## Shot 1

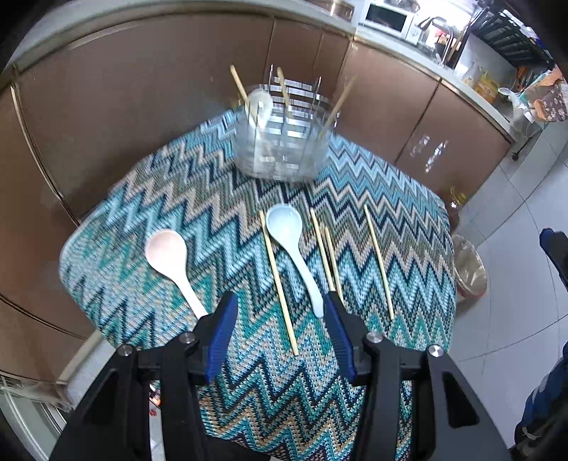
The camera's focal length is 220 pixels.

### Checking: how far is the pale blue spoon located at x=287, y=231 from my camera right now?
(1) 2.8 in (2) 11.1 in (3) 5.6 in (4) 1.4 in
2

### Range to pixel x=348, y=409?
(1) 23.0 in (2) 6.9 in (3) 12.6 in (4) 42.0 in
2

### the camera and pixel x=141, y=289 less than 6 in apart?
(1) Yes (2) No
2

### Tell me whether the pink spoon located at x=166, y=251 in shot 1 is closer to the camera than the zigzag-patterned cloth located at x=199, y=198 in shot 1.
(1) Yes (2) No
1

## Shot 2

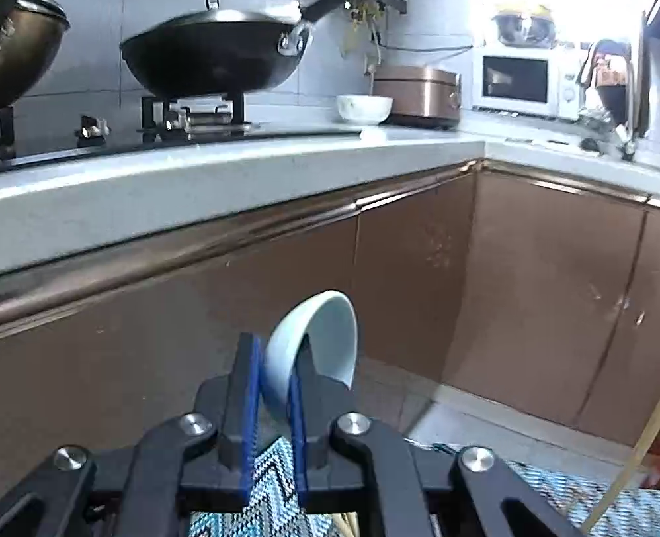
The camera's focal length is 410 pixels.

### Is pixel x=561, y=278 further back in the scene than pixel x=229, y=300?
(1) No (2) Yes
2

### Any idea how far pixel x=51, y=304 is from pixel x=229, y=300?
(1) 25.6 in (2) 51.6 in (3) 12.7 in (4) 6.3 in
4

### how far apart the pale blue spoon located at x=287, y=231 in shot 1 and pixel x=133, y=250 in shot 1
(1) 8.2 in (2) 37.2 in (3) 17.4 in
1

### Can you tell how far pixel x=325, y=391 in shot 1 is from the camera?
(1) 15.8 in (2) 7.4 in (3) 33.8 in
2

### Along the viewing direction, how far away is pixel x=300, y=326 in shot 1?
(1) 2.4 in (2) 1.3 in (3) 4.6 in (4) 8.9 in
4

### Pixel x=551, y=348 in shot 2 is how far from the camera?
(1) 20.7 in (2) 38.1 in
2

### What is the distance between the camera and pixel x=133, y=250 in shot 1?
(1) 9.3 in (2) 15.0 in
1

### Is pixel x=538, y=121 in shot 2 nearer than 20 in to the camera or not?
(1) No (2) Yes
1

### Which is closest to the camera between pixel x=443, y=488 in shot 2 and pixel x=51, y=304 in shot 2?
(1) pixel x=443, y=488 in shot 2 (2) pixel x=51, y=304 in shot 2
1

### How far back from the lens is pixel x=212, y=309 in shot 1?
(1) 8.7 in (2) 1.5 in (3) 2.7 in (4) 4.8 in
1

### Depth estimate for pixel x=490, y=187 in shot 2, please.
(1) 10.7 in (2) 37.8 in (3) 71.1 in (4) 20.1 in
2

